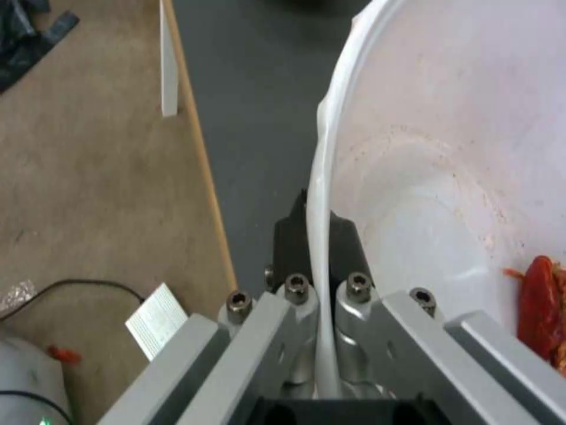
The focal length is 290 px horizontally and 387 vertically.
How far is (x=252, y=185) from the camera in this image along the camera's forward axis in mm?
271

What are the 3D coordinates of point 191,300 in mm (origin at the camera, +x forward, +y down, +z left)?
(906, 208, 291)

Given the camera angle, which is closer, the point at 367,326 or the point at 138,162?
the point at 367,326

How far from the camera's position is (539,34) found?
0.162 meters

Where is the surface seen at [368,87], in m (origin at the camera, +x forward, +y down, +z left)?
(0.163, -0.054, -0.049)

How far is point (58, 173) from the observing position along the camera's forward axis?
35.28 inches

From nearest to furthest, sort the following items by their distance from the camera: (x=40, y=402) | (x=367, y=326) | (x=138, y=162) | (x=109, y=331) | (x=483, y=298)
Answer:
(x=367, y=326) < (x=483, y=298) < (x=40, y=402) < (x=109, y=331) < (x=138, y=162)

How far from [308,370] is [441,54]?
15.6cm

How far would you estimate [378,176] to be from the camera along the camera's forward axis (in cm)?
18.4

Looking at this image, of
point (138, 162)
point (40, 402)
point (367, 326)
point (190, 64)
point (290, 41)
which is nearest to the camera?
point (367, 326)

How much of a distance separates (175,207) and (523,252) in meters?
0.945

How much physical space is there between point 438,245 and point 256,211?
0.149m

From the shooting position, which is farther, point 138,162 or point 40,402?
point 138,162

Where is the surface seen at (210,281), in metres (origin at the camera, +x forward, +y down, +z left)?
(0.939, 0.171, 0.239)

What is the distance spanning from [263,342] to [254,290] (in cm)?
17.4

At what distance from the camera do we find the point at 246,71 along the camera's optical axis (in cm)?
31.0

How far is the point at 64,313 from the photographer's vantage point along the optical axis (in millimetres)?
795

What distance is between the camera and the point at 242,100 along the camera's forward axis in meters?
0.297

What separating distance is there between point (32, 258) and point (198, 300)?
471 millimetres

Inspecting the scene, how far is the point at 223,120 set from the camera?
0.934 feet

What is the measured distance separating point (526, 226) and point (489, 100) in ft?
0.223

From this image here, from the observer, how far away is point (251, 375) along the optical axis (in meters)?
0.064

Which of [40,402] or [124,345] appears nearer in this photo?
[40,402]
